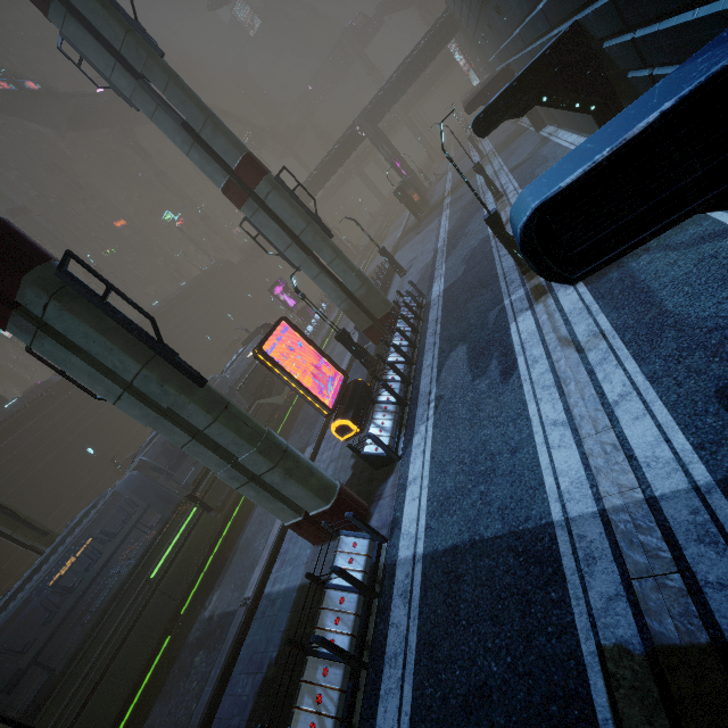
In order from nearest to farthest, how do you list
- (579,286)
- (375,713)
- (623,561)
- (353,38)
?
(623,561) < (375,713) < (579,286) < (353,38)

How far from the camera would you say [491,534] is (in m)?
6.80

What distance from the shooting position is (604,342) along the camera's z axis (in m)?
8.05

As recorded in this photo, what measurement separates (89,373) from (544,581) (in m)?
9.67

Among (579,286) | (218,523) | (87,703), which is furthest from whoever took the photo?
(218,523)

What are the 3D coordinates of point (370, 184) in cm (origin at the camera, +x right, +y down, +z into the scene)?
(136, -3907, 7938)

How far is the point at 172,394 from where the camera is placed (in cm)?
785

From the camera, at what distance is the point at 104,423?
32.4 meters

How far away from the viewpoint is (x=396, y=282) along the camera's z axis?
26.0 metres

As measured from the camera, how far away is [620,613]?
4703 millimetres

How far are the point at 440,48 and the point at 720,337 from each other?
149ft

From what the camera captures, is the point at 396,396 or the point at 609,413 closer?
the point at 609,413

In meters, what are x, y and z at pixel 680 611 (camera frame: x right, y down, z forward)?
(3.74, 2.92, 4.29)

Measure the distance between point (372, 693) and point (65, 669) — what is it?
1475 cm

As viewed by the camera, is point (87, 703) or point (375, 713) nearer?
point (375, 713)

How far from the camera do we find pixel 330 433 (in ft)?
51.3

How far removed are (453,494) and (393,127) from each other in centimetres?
8152

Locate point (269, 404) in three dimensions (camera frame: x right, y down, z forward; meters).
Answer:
(-6.14, 2.61, 23.55)

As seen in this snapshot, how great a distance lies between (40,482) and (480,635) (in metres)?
34.4

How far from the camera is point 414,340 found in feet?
51.3

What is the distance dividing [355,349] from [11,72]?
187 feet

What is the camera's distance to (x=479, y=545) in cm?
682

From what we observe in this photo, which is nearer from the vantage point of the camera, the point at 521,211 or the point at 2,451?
the point at 521,211
